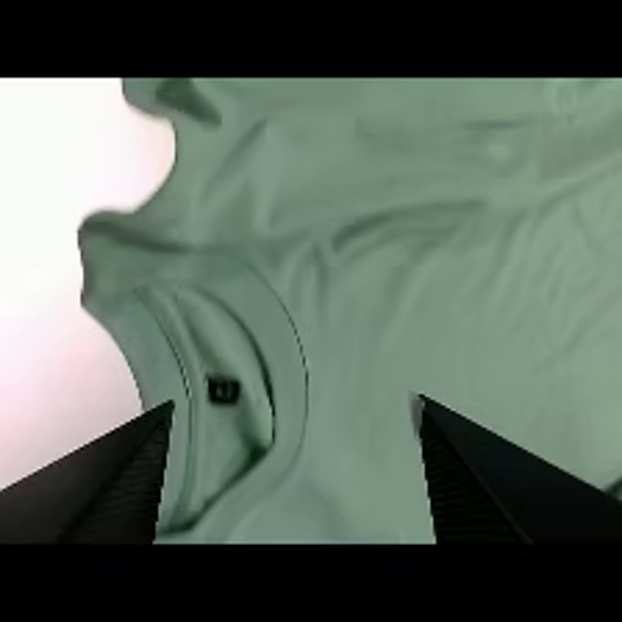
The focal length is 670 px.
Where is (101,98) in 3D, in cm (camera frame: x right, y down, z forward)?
(-7.3, -8.7, 25.9)

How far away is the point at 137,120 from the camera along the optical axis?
267mm

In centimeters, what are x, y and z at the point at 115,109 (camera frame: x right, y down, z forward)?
(-6.9, -8.3, 26.2)

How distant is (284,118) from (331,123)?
2.7cm

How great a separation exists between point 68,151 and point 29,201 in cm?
2.4

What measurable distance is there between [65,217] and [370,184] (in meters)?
0.15

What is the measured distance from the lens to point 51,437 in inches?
10.84

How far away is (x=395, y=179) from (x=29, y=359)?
20.1cm

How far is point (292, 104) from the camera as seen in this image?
30.5 centimetres

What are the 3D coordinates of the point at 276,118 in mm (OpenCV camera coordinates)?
(-6, -92, 302)

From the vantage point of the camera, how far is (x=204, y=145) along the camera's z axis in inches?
11.19

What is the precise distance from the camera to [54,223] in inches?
10.08

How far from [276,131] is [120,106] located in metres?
0.07

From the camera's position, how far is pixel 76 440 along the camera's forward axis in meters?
0.28

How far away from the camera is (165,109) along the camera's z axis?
10.64 inches

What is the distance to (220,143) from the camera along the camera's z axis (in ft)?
0.95

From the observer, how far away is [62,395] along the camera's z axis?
274mm

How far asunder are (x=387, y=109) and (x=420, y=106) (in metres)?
0.02
